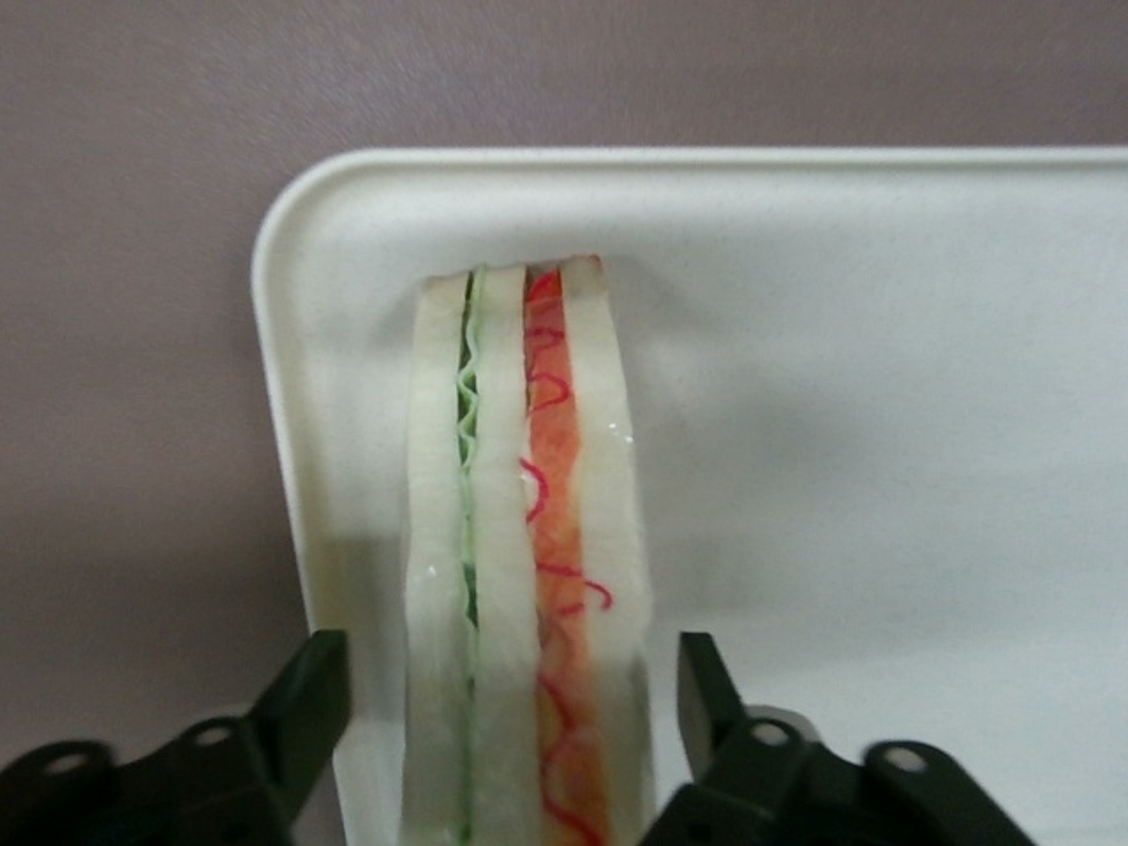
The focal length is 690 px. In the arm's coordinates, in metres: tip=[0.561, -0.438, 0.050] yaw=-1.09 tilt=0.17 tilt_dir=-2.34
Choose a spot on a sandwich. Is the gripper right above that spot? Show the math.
Sandwich: at (527, 549)
Spot straight below the gripper: (518, 651)
Error right in the image ~ 0.004 m
Error up in the image ~ 0.033 m
Image right, in the arm's axes = (cos(yaw), sin(yaw)) = (cos(-1.09), sin(-1.09)) = (0.462, -0.887)
Image up, in the arm's axes = (-sin(yaw), cos(yaw)) = (0.887, 0.462)
Move = error right * image right + error up * image up = 0.004 * (0.462, -0.887) + 0.033 * (0.887, 0.462) = (0.031, 0.012) m
New position = tip + move = (0.561, -0.438) + (0.031, 0.012) = (0.592, -0.426) m
Length of the move = sqrt(0.031**2 + 0.012**2) = 0.033 m
Lined up (within 0.02 m)? 0.033 >= 0.02, so no
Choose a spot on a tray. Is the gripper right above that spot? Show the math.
Tray: at (882, 443)
Spot straight below the gripper: (518, 651)
Error right in the image ~ 0.111 m
Error up in the image ~ 0.031 m
Image right, in the arm's axes = (cos(yaw), sin(yaw)) = (cos(-1.09), sin(-1.09)) = (0.462, -0.887)
Image up, in the arm's axes = (-sin(yaw), cos(yaw)) = (0.887, 0.462)
Move = error right * image right + error up * image up = 0.111 * (0.462, -0.887) + 0.031 * (0.887, 0.462) = (0.079, -0.084) m
New position = tip + move = (0.561, -0.438) + (0.079, -0.084) = (0.640, -0.522) m
Length of the move = sqrt(0.079**2 + (-0.084)**2) = 0.115 m
Lined up (within 0.02 m)? 0.115 >= 0.02, so no
